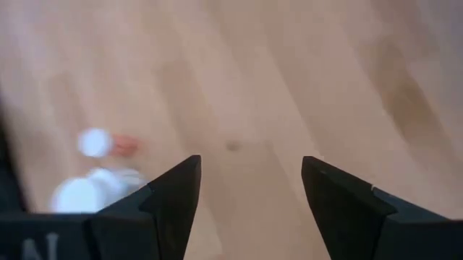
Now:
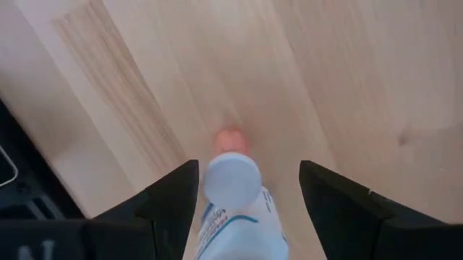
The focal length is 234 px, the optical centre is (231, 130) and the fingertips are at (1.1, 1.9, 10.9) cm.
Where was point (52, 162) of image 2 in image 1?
[25, 168]
